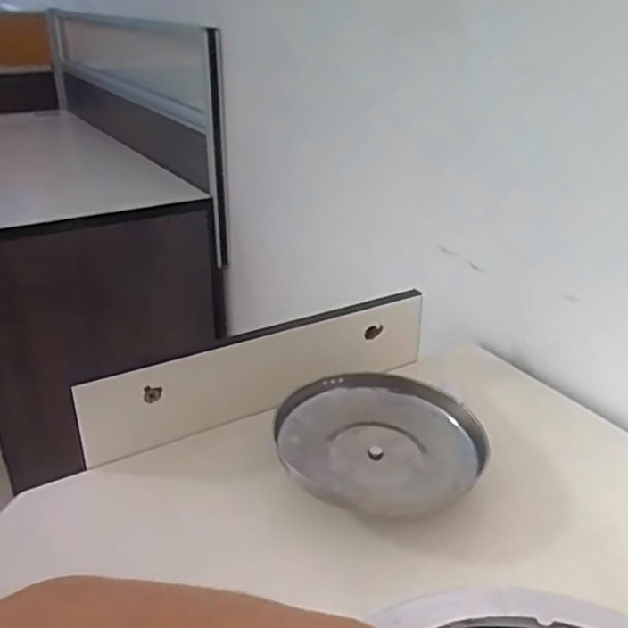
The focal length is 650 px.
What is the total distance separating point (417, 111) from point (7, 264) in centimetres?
90.7

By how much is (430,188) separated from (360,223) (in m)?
0.231

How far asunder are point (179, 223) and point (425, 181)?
0.668m

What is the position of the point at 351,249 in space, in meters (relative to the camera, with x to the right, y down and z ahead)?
(0.110, -0.193, 1.940)

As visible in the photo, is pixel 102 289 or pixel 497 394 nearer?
pixel 497 394

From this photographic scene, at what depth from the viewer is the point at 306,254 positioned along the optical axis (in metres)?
1.963

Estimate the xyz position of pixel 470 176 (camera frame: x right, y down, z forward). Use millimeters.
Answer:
(385, -339, 1599)

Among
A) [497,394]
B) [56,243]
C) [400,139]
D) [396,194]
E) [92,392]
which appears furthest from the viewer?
[396,194]

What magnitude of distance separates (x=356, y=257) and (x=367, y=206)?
22.1 cm

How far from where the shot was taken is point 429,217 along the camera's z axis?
5.823 feet

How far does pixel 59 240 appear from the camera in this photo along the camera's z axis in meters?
1.254

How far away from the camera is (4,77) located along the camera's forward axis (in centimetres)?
228.4

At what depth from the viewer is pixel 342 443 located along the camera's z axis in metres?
0.606

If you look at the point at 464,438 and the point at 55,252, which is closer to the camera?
the point at 464,438

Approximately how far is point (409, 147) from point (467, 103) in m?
0.245

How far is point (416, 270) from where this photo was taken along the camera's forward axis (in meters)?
1.898

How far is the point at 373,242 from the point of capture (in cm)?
188.5

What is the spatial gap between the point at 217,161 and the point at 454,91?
1.662 ft

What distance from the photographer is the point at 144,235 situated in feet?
4.411

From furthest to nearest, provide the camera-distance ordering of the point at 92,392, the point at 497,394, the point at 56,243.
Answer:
1. the point at 56,243
2. the point at 497,394
3. the point at 92,392

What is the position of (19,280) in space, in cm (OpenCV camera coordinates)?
(-56.1, -6.4, 123.6)

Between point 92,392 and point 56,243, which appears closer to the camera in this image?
point 92,392

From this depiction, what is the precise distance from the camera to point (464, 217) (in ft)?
5.630
